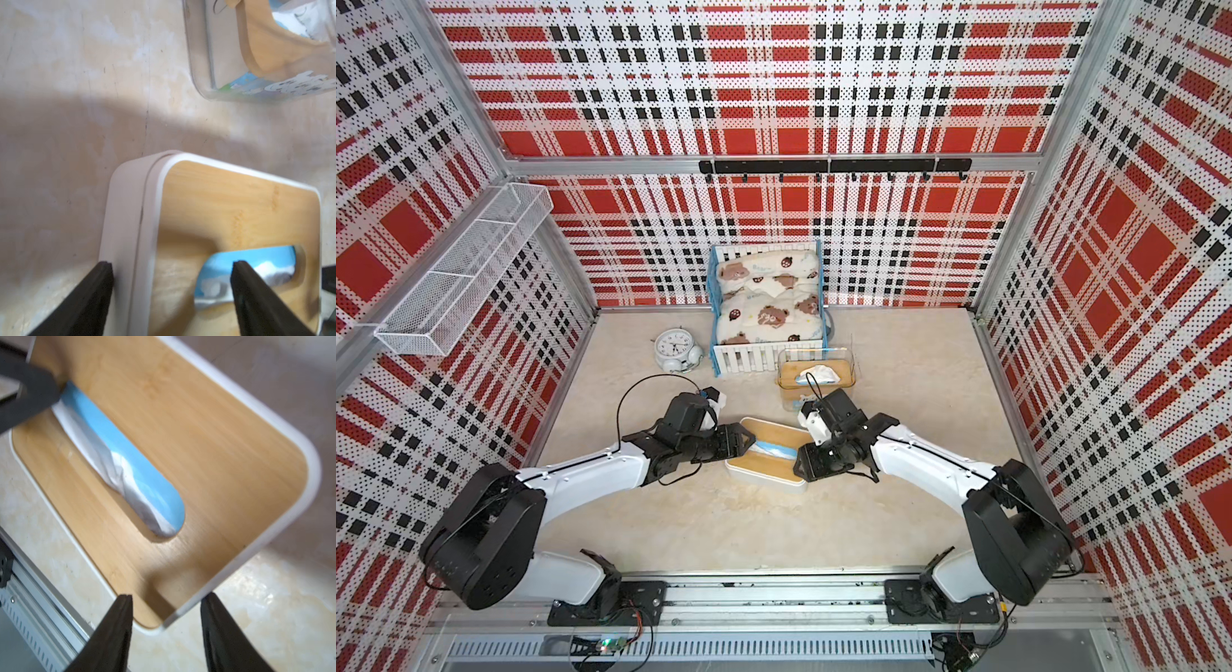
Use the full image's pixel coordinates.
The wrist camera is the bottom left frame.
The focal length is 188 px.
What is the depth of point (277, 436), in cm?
7.2
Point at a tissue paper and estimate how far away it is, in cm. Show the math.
Pixel: (126, 458)
Edges: (101, 477), (134, 446)
Size in the image = √((134 − 101)² + (477 − 446)²) = 45 px
True size ≈ 2.7 cm
Distance = focal length × true size ÷ size in the image = 188 × 2.7 ÷ 45 = 11.3 cm
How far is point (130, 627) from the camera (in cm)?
8.7
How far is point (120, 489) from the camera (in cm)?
11.2
